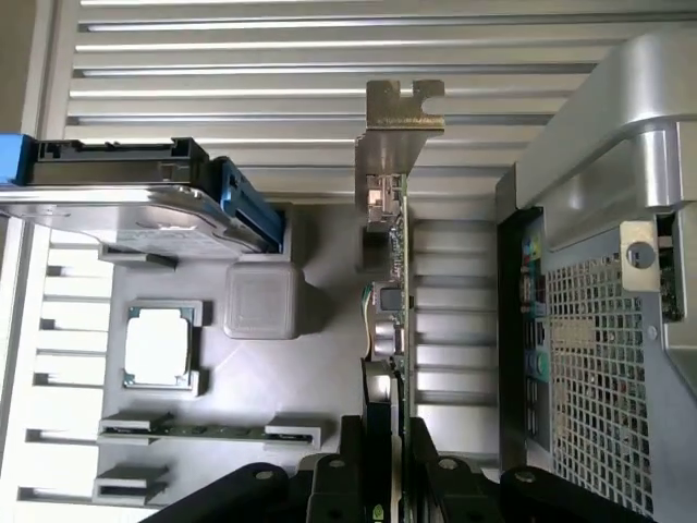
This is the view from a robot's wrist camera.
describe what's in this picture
A black gripper holds an expansion card edge-on over a grey tray of computer parts, with an open metal case with a mesh panel on the right and a ribbed metallic surface behind.
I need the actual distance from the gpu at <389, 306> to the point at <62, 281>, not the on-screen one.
Around 296 mm
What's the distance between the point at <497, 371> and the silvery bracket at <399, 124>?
Around 225 mm
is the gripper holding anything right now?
Yes, it's holding a circuit card with a metal bracket on its end.
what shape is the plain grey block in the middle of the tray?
square with rounded corners
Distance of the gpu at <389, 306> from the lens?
Around 146 mm
